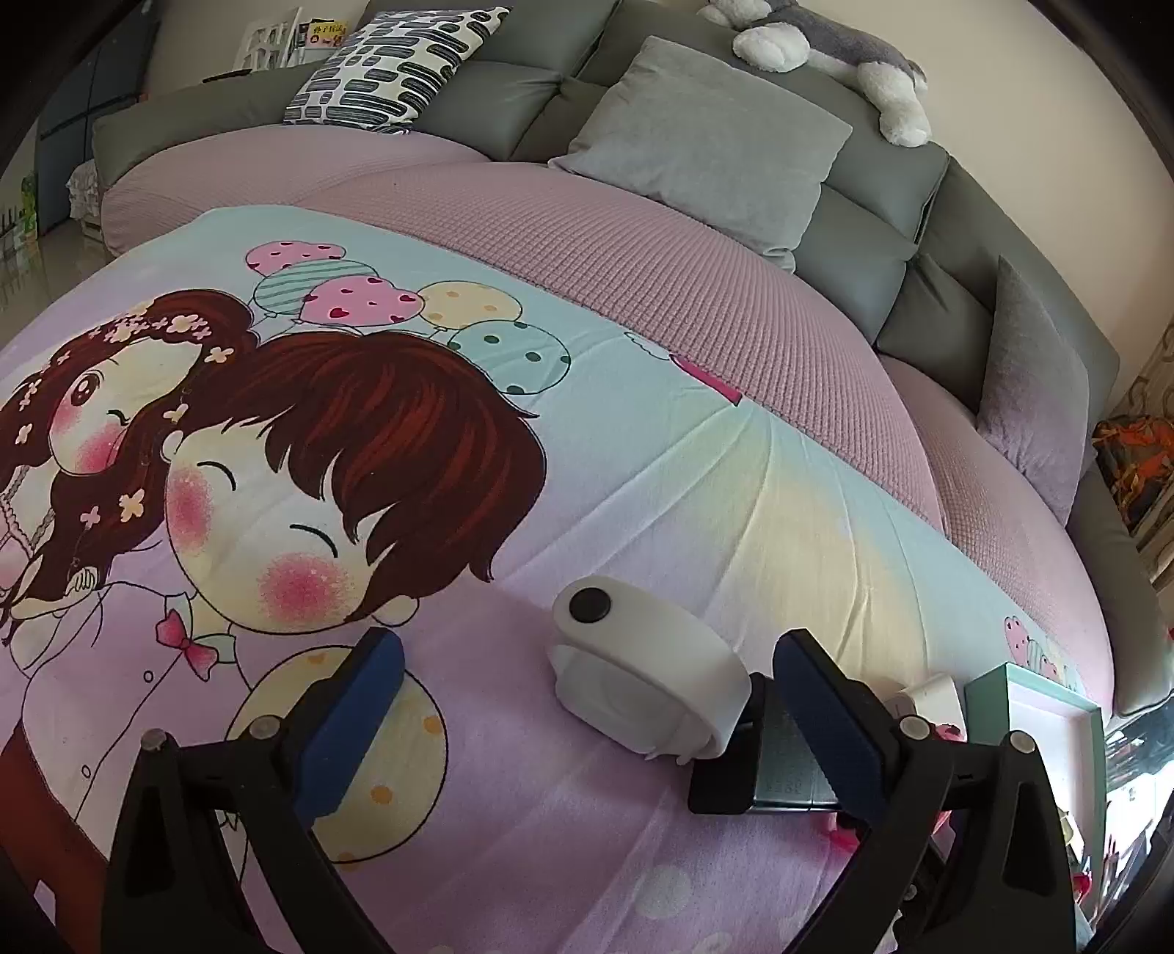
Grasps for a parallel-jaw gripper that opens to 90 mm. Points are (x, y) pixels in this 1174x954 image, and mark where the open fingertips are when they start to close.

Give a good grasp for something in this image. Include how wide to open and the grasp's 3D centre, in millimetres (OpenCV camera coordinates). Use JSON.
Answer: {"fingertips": [[594, 555], [672, 829]], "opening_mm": 83, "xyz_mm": [13, 49, 114]}

